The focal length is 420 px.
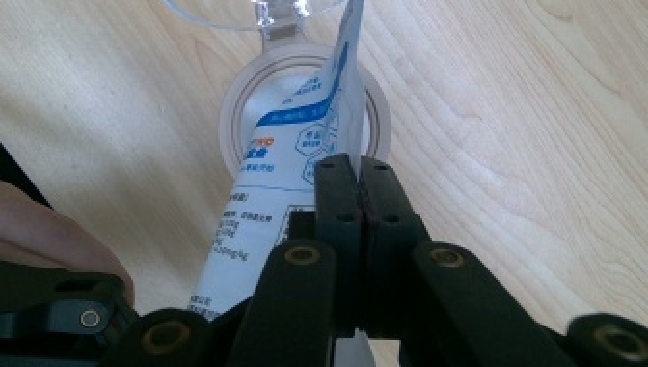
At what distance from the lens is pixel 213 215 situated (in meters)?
0.278

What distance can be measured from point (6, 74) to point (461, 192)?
1.014ft

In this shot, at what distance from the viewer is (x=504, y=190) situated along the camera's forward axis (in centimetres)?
29.9

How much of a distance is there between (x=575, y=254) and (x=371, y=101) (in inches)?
8.53

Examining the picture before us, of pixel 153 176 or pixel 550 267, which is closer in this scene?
pixel 153 176

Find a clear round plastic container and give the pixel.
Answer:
(236,105)

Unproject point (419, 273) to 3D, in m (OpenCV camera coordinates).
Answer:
(0.016, 0.015, 0.072)

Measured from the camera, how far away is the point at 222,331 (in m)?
0.064

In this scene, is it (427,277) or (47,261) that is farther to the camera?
(47,261)

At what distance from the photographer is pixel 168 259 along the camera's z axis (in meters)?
0.276

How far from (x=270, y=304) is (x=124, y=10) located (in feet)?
0.882

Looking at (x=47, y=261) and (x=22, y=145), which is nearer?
(x=47, y=261)

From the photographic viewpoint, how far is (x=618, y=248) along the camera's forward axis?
0.310 metres

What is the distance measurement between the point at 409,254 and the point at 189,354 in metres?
0.042

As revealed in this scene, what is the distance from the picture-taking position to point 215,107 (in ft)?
0.899

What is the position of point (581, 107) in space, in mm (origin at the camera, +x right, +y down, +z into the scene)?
(184, -55, 301)

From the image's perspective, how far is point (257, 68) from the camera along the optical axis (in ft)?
0.605

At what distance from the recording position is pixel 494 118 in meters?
0.295
